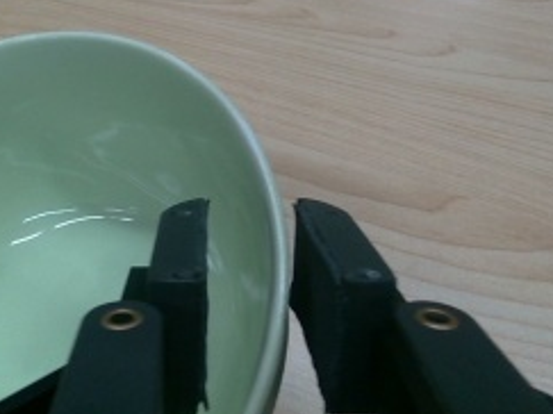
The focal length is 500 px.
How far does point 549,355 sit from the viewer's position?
0.671ft

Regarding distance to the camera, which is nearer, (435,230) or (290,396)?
(290,396)

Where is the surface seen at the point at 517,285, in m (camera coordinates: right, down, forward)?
(0.099, 0.033, 0.219)

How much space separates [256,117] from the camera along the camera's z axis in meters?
0.25

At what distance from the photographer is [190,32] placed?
0.912 ft

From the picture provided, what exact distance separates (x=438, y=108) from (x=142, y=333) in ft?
0.76

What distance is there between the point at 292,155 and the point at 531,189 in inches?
4.33

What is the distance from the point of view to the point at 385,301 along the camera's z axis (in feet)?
0.25

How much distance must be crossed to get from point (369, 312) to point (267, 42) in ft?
0.76

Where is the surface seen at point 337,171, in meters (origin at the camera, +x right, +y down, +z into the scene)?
(0.028, -0.017, 0.239)

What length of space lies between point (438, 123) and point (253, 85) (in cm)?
9.5

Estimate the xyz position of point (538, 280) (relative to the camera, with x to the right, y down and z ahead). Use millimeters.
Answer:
(107, 31, 221)

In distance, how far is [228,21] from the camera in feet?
0.94

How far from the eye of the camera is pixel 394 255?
0.721 ft

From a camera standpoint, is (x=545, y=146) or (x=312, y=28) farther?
(x=312, y=28)

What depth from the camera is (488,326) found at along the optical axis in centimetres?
20.8

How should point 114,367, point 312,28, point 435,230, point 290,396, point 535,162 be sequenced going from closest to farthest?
point 114,367 < point 290,396 < point 435,230 < point 535,162 < point 312,28

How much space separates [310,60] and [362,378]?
0.22 meters

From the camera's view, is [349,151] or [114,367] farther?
[349,151]

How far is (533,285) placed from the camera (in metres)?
0.22

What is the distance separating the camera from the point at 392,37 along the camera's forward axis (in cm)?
28.9

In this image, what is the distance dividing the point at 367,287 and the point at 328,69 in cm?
21.5

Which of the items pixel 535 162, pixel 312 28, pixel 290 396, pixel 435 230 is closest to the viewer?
pixel 290 396
